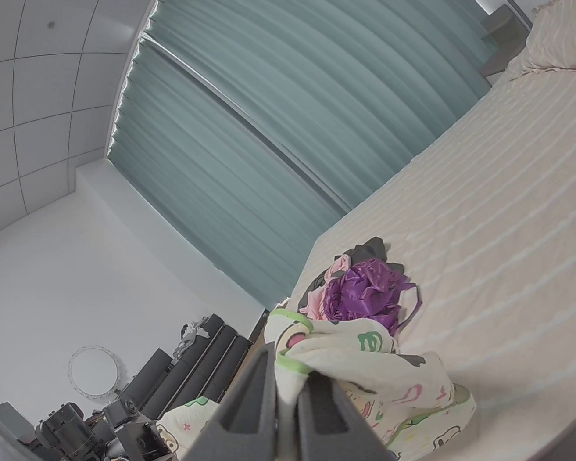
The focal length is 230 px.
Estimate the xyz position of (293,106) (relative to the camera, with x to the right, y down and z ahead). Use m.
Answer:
(0.045, -0.874, 1.480)

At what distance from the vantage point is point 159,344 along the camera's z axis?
6.449ft

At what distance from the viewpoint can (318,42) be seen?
121.7 centimetres

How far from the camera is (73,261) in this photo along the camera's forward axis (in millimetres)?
1807

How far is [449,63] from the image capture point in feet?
3.383

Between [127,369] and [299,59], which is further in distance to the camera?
[127,369]

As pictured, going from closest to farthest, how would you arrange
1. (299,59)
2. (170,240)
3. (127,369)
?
(299,59), (127,369), (170,240)

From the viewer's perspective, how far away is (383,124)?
1.359m

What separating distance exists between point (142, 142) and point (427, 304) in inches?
105.67

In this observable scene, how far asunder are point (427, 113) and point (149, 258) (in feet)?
9.081

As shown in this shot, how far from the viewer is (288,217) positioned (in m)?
1.961

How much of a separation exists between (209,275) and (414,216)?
2.219m

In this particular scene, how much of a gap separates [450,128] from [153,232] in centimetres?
274.3

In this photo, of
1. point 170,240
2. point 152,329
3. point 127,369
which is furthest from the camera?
point 170,240

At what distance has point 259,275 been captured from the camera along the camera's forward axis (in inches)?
95.15

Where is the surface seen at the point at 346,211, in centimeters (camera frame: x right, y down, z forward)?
(44.7, -14.5, 170.6)

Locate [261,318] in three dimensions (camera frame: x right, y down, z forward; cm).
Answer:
(-30.8, 102.9, 254.6)

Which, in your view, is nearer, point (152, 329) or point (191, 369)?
point (191, 369)

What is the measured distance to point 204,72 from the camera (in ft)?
4.969

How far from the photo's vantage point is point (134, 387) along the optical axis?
1362 millimetres

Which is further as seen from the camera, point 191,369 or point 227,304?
point 227,304

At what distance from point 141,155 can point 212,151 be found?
1.009 meters

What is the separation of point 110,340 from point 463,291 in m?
2.588
